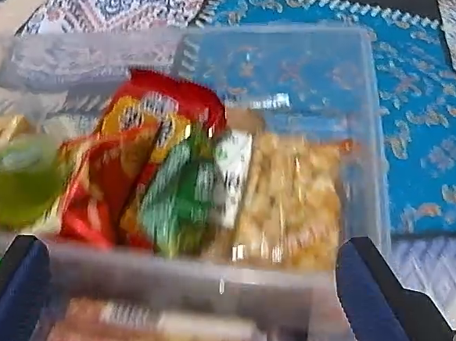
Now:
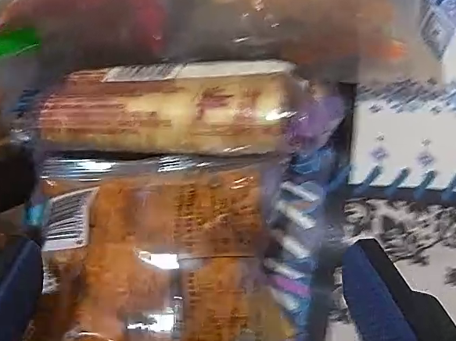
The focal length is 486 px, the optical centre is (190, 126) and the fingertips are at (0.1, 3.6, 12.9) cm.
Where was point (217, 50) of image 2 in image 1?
[196, 302]
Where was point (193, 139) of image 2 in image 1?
out of view
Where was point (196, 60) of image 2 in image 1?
[178, 308]
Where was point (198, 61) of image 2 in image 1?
[179, 309]
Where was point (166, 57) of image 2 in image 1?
[153, 301]
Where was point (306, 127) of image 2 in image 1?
out of view
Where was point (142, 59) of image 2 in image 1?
[132, 298]
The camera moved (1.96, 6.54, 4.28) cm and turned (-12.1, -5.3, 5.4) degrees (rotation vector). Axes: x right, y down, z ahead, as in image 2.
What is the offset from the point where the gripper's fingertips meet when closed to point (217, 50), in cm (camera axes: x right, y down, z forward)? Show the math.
In image 1: (196, 302)
Lens distortion: too large to triangulate
Estimated depth ≈ 18.4 cm
Right of the camera = (x - centre x) × depth / focal length = (217 - 190) × 18.4 / 486 = 1.0 cm
Down from the camera = (y - centre y) × depth / focal length = (50 - 126) × 18.4 / 486 = -2.9 cm
Offset = (right, down, depth) - fingertips = (1.0, -2.9, 18.4) - (0.1, 3.6, 12.9) = (0.9, -6.5, 5.5) cm
Would the fingertips close on that exact spot? no
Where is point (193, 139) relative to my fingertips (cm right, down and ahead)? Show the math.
In image 1: out of view, so can't triangulate
Estimated depth ≈ 16.0 cm
Right of the camera = (x - centre x) × depth / focal length = (193 - 190) × 16.0 / 486 = 0.1 cm
Down from the camera = (y - centre y) × depth / focal length = (139 - 126) × 16.0 / 486 = 0.4 cm
Offset = (right, down, depth) - fingertips = (0.1, 0.4, 16.0) - (0.1, 3.6, 12.9) = (0.0, -3.2, 3.1) cm
Would the fingertips close on that exact spot? no
